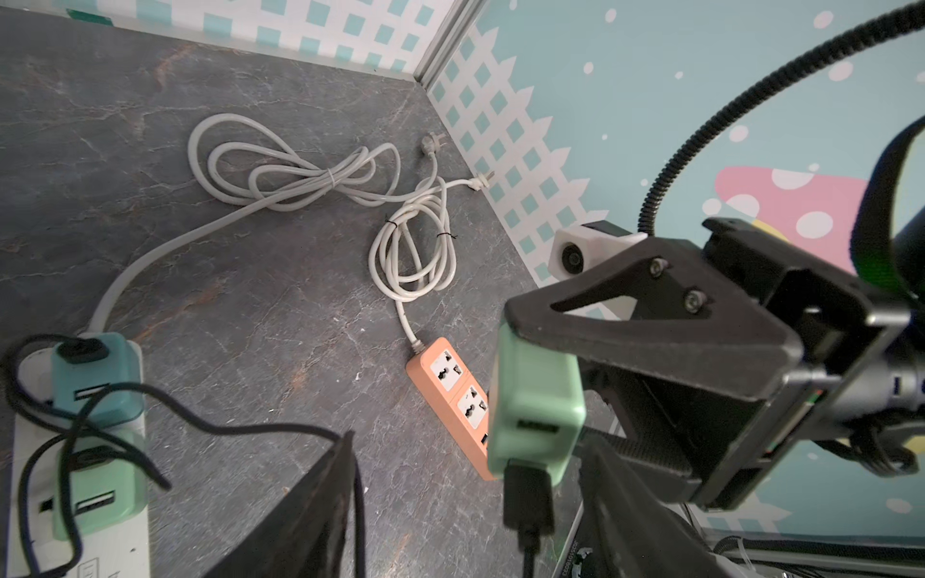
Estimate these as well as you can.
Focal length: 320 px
- Tell me how the hand must move, in its own frame, to be at the white power strip at pixel (117, 557). In meters, please. Digits only. Positive means left and up and forward.
= (0.188, -0.115, 0.030)
- How far is the mint-green plastic charger cube at pixel (537, 412) laterally from where the fingertips are? In meters, please. Digits only. Count left as positive.
= -0.022
- how far from the orange power strip at pixel (438, 372) are the gripper tips right now
In meters, please. Digits only.
= 0.263
